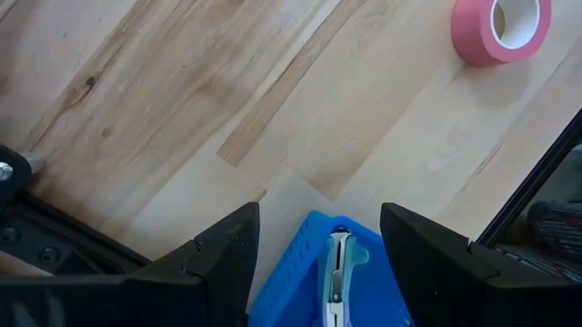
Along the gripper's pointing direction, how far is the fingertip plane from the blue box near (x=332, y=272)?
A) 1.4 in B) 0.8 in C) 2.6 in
C
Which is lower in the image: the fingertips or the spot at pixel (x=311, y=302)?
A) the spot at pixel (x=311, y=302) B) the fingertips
A
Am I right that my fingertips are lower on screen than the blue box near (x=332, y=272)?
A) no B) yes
A
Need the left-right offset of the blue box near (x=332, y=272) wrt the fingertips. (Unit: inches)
right by 0.6 in
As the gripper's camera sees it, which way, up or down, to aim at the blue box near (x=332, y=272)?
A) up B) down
B
